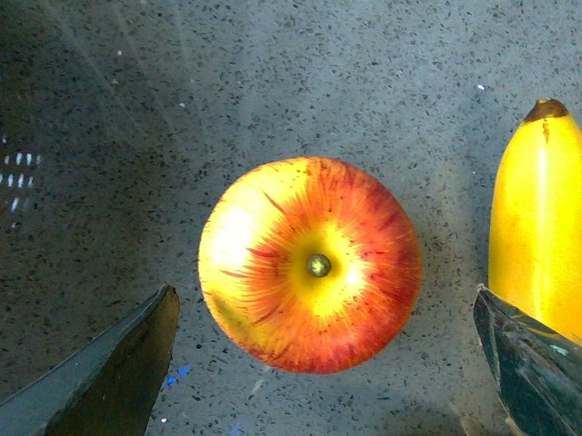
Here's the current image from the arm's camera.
I need to point straight at the apple. How much left/right, how much up/down? left by 0.3 cm / up by 0.6 cm
How far must the jaws travel forward to reach the level of the apple? 0.8 cm
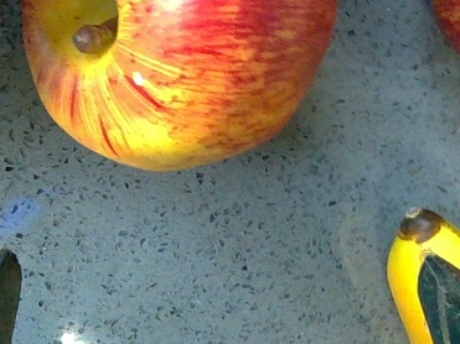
I need to point straight at the apple. How much left/right, how much up/down? left by 0.8 cm / up by 5.0 cm
How far must the jaws travel forward to reach the level of the apple? 0.8 cm
